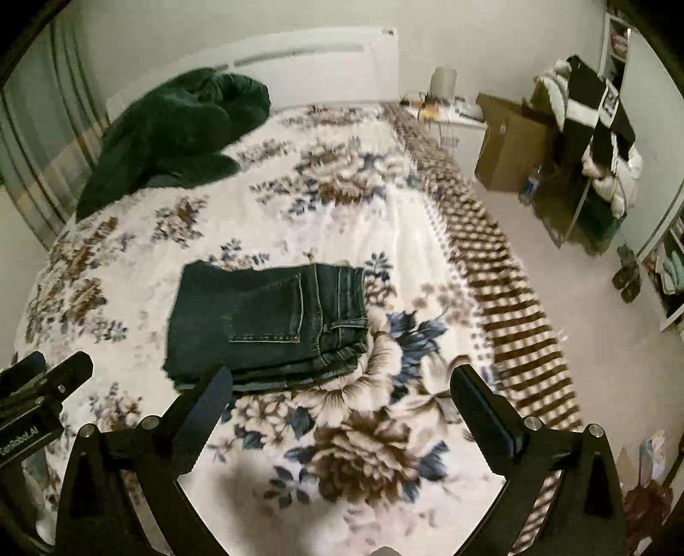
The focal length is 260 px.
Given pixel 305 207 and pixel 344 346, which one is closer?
pixel 344 346

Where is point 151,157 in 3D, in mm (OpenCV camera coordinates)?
(-731, -522, 725)

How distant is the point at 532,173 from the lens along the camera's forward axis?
1348 mm

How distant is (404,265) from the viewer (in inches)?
20.82

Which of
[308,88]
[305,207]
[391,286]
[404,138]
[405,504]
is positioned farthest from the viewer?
[308,88]

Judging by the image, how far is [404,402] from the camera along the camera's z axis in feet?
1.245

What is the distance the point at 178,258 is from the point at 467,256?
70.0cm

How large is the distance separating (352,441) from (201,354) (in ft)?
0.870

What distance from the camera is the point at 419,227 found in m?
0.590

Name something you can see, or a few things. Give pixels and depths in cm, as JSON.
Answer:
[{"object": "cardboard box", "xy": [508, 141], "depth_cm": 121.6}]

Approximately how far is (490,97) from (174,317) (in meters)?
2.244

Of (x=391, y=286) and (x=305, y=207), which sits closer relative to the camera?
(x=391, y=286)

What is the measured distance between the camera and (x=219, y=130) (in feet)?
2.675

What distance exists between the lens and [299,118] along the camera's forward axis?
107.5 centimetres

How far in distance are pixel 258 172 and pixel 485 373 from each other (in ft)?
2.778

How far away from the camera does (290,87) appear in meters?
1.168

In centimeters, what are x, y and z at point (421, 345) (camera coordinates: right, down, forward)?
(14.0, 9.3, 43.1)

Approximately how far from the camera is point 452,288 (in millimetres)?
491
